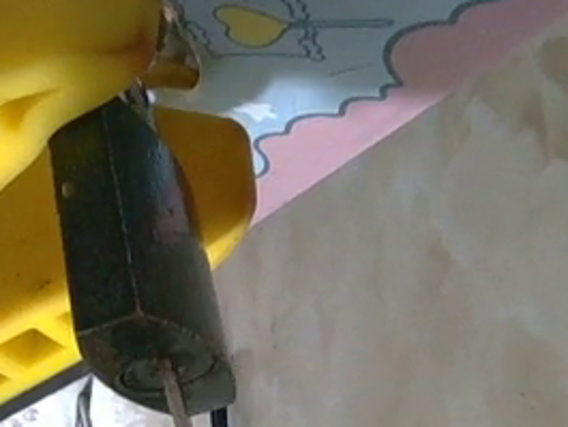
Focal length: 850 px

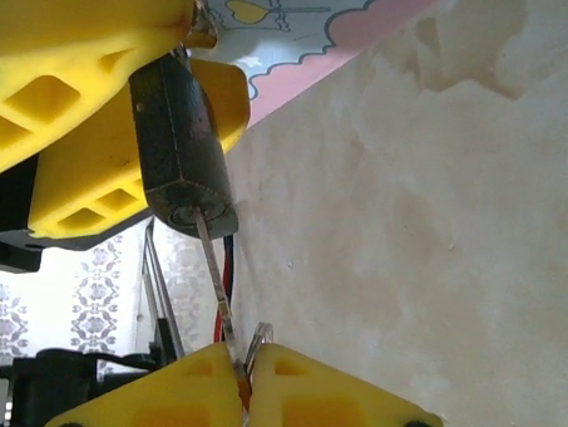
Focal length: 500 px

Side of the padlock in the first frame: left.
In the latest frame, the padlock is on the left.
